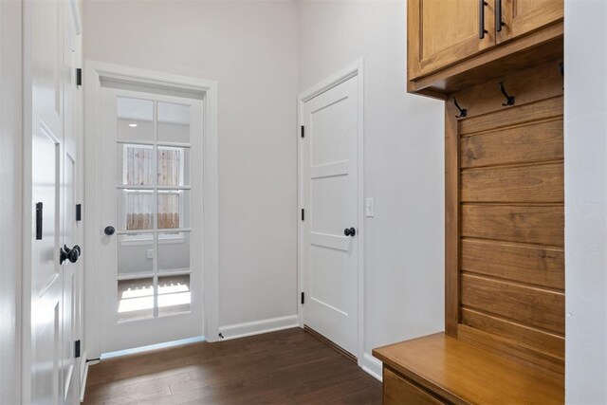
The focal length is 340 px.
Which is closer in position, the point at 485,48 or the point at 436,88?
the point at 485,48

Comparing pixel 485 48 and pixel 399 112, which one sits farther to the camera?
pixel 399 112

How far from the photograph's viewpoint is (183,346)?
2.78m

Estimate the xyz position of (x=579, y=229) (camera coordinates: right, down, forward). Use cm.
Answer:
(52, 5, 65)

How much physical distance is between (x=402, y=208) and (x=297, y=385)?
4.28 ft

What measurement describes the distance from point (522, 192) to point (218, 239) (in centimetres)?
229

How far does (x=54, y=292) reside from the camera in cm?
116

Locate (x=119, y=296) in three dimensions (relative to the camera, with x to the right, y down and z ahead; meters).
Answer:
(-1.45, 0.74, 2.70)

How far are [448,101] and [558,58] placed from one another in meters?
0.49

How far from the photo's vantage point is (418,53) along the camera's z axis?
1.47 metres

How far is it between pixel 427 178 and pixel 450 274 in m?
0.53

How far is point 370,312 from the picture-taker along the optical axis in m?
2.34

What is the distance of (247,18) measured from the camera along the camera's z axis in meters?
3.09

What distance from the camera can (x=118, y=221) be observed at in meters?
2.69

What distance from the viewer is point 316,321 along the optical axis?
301 cm

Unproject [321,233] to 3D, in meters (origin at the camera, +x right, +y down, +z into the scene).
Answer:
(0.16, 0.27, 2.93)

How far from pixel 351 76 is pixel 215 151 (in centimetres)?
128

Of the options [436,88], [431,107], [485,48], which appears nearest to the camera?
[485,48]

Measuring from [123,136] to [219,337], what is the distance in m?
1.83

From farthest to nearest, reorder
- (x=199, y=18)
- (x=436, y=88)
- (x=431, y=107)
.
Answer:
(x=199, y=18) > (x=431, y=107) > (x=436, y=88)

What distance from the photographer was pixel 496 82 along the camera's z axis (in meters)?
1.42

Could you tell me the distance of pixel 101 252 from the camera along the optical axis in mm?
2623

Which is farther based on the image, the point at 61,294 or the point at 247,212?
the point at 247,212
